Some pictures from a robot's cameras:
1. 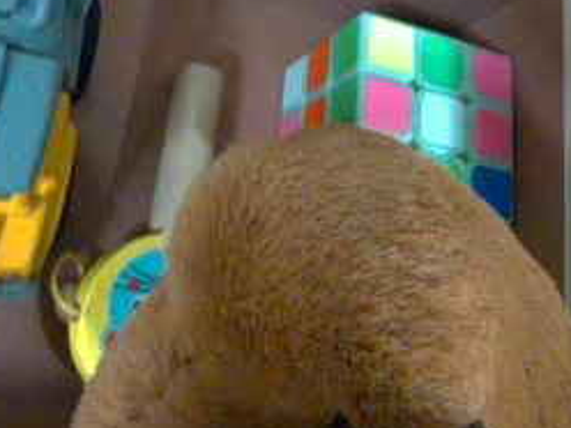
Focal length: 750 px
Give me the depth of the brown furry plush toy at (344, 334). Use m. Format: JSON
{"answer_m": 0.091}
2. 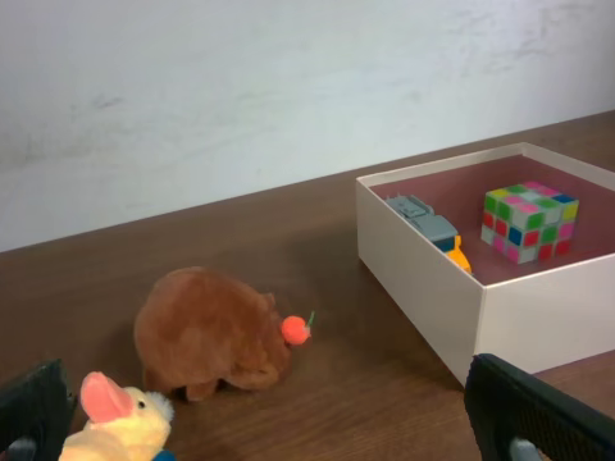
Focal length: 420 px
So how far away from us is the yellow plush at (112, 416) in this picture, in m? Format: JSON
{"answer_m": 0.235}
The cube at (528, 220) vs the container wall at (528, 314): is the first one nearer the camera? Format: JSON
{"answer": false}
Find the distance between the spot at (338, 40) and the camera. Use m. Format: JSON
{"answer_m": 0.585}
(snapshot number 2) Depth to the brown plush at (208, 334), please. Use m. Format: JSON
{"answer_m": 0.278}
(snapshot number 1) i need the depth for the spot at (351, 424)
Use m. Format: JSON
{"answer_m": 0.086}
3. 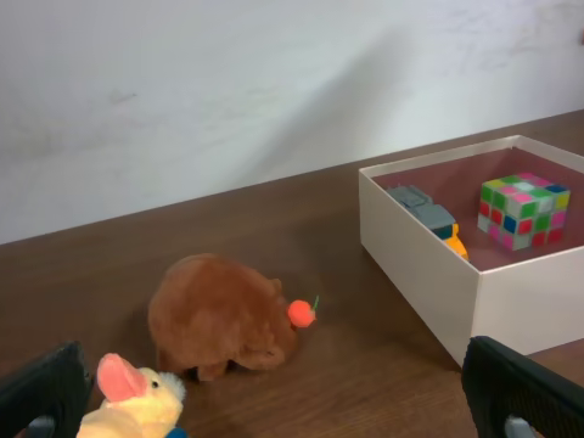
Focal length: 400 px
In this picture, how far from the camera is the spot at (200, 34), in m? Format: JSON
{"answer_m": 0.521}
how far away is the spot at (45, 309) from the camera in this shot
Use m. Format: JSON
{"answer_m": 0.411}
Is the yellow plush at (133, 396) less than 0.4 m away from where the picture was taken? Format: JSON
{"answer": true}
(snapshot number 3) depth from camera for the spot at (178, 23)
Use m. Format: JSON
{"answer_m": 0.508}
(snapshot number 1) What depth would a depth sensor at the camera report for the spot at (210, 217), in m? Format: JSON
{"answer_m": 0.104}
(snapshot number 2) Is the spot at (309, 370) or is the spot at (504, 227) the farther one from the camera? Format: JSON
{"answer": "spot at (504, 227)"}
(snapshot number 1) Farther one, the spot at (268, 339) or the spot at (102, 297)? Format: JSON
{"answer": "spot at (102, 297)"}
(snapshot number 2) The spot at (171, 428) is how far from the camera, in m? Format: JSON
{"answer_m": 0.284}
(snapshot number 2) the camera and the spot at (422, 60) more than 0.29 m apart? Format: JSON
{"answer": true}
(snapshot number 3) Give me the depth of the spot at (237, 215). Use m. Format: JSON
{"answer_m": 0.549}
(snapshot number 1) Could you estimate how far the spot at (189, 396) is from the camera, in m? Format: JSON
{"answer_m": 0.102}
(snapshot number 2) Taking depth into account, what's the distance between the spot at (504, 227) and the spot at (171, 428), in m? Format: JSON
{"answer_m": 0.350}
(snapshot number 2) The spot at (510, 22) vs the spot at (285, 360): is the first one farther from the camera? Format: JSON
{"answer": true}
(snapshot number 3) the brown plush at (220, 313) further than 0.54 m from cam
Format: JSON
{"answer": false}
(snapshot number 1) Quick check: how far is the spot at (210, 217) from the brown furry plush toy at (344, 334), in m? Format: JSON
{"answer_m": 0.026}
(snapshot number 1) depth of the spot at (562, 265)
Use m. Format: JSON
{"answer_m": 0.200}
